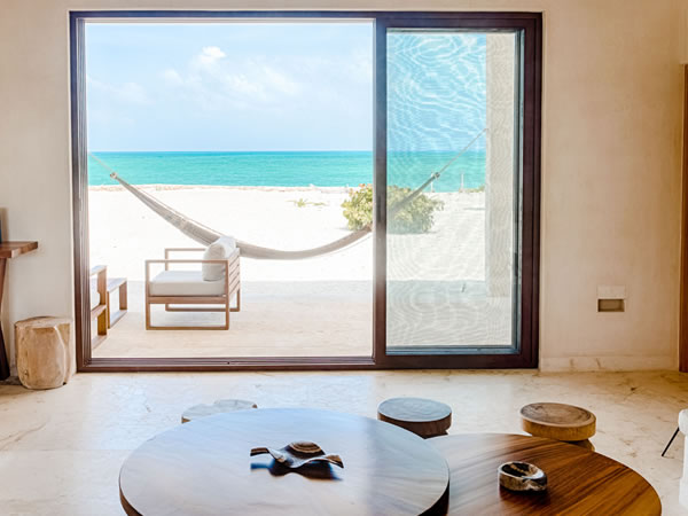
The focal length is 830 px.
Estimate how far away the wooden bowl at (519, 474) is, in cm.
188.1
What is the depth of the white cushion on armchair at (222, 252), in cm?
546.1
